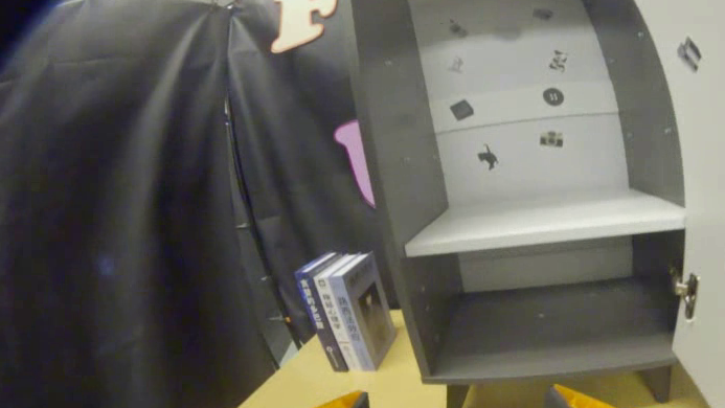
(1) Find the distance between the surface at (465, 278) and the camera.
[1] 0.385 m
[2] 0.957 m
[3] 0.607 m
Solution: 3
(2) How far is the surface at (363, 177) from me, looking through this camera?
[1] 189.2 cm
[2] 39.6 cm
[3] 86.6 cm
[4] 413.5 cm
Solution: 3
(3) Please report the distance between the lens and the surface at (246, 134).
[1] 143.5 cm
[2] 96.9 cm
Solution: 2
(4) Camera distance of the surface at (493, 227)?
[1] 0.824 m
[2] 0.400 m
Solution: 2
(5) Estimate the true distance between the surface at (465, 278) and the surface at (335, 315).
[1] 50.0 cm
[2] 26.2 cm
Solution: 2
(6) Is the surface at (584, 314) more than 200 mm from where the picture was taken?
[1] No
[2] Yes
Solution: 2
